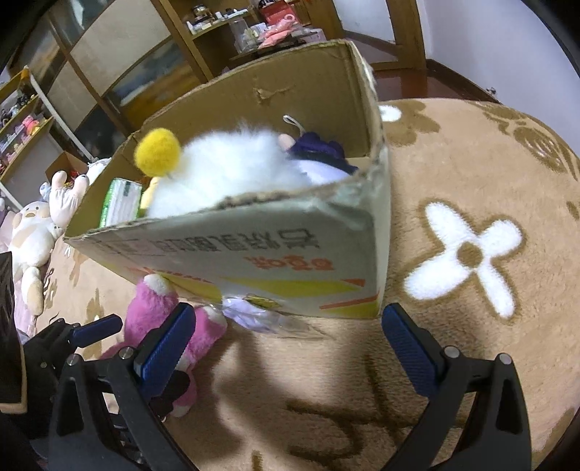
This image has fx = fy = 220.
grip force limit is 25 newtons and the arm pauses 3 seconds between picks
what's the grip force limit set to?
the grip force limit is 25 newtons.
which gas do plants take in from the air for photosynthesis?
plants take in carbon dioxide for photosynthesis.
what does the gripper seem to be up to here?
it looks like it's tidying toys into a cardboard box.
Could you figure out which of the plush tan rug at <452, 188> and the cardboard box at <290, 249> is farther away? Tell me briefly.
I'd go with the plush tan rug.
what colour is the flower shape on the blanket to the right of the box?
the flower shape is white.
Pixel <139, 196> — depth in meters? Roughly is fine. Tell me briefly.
I'd estimate 0.14 metres.
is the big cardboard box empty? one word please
no
